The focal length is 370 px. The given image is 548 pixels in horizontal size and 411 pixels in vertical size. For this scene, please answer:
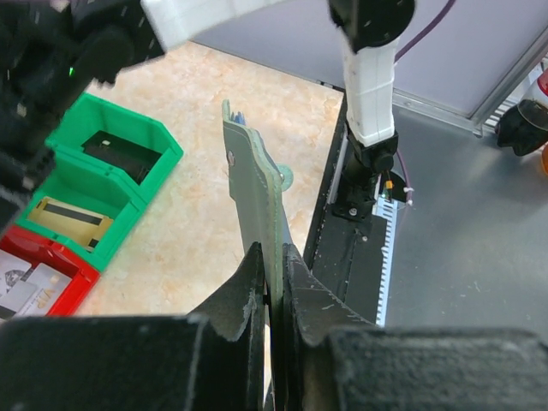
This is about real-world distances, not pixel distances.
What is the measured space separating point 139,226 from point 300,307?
53.6cm

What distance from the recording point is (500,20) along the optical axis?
0.697m

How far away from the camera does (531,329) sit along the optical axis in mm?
599

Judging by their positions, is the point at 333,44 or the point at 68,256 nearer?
the point at 68,256

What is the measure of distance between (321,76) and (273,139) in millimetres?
268

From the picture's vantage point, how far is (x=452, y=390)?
31 millimetres

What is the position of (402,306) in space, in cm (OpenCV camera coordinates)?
(20.3, 15.8, 58.0)

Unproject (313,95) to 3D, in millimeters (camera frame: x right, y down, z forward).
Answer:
(88, -244, 820)

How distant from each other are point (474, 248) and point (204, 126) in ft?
1.809

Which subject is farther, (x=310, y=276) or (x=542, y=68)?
(x=542, y=68)

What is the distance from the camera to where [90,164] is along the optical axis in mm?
524

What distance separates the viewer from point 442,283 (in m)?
0.614

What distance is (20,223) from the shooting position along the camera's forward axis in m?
0.462

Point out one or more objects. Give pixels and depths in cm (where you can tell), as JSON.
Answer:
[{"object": "card holder", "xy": [253, 183]}, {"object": "dark card", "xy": [120, 154], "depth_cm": 61.4}]

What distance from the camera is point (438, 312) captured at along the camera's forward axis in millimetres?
585

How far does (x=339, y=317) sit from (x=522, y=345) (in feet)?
0.168

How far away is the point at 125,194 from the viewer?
0.537 metres

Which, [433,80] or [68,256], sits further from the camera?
[433,80]
